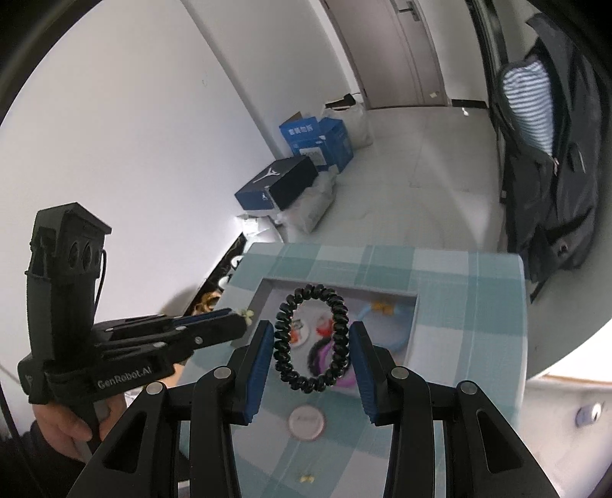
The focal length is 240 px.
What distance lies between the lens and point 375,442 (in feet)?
0.58

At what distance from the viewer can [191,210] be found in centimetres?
94.0

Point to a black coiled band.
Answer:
(282, 344)

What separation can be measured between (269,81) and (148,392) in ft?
5.18

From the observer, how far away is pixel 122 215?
0.69 metres

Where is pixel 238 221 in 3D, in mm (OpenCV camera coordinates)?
(-377, -224, 1141)

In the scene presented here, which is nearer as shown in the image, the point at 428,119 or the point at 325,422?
the point at 325,422

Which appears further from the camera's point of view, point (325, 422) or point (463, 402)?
point (325, 422)

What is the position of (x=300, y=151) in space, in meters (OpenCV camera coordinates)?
(-0.075, -0.692, 1.309)

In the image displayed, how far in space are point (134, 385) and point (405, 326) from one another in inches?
8.77

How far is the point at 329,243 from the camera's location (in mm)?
998

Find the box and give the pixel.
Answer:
(382, 295)

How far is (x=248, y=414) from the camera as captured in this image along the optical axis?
0.07 meters

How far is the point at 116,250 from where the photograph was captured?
2.261 ft

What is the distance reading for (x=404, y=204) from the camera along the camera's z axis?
3.200 ft

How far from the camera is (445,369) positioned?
0.19 m

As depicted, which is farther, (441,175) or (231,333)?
(441,175)

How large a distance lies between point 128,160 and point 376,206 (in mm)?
1098

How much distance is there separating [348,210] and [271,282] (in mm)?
872
